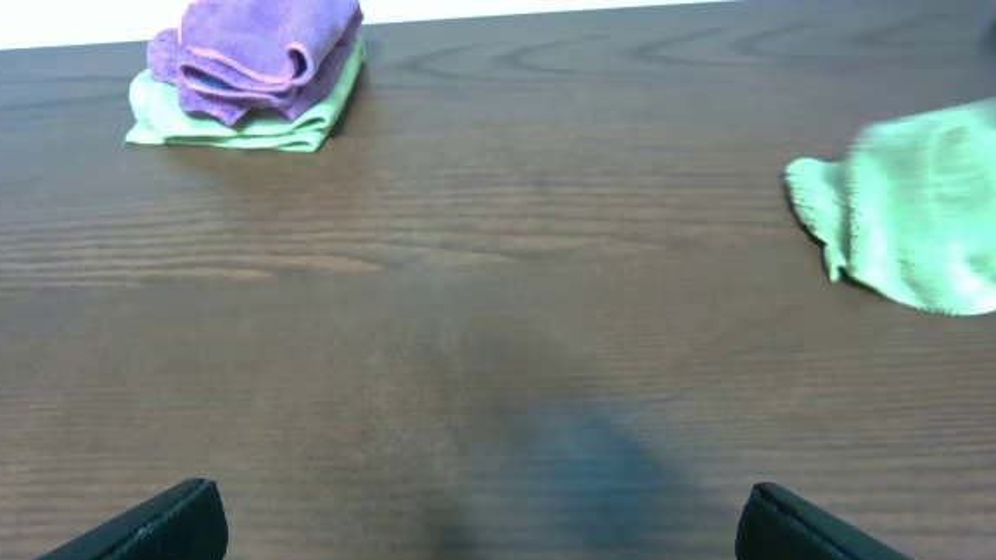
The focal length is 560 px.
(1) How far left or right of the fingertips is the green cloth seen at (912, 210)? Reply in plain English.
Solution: The lateral shift required before the jaws line up with the green cloth seen at (912, 210) is 0.246 m to the right.
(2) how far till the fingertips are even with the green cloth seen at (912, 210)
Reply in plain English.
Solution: The approach-axis offset between the TCP and the green cloth seen at (912, 210) is 0.235 m.
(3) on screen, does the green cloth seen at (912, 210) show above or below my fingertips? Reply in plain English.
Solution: In the picture, the green cloth seen at (912, 210) is above the fingertips.
